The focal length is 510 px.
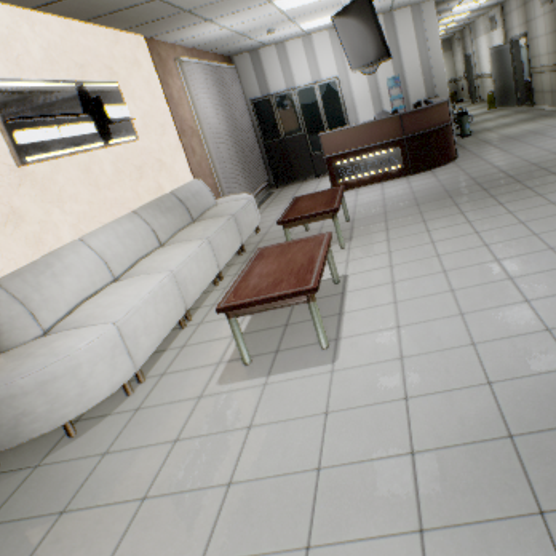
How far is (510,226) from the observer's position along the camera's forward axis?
539cm

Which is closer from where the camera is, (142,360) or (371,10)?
(142,360)

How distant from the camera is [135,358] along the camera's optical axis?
4.26 m

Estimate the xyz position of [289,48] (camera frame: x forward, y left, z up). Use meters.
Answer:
(12.66, -0.37, 5.56)

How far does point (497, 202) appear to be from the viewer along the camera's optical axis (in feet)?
21.1

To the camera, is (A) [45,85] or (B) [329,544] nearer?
(B) [329,544]

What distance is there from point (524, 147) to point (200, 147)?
614cm

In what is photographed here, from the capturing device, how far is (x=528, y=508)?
199 cm

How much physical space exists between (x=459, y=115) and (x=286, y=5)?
639 centimetres

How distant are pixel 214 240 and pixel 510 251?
11.6 ft

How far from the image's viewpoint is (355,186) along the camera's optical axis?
399 inches

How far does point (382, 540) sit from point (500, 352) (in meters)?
1.57

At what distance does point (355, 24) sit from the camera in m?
7.15

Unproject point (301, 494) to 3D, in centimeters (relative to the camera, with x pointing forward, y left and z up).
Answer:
(253, -13, -108)

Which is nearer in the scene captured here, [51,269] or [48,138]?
[51,269]

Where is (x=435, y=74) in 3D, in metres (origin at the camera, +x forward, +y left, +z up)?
(12.19, -3.88, 4.96)

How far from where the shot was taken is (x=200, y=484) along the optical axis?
2.87m

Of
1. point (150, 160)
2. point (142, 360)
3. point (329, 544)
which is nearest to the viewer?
point (329, 544)

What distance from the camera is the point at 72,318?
443cm

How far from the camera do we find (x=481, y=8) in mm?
16410

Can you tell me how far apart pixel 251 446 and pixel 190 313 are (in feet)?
9.40

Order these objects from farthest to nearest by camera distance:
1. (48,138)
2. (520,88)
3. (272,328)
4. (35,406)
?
(520,88), (48,138), (272,328), (35,406)

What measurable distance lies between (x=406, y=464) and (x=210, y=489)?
1073 mm
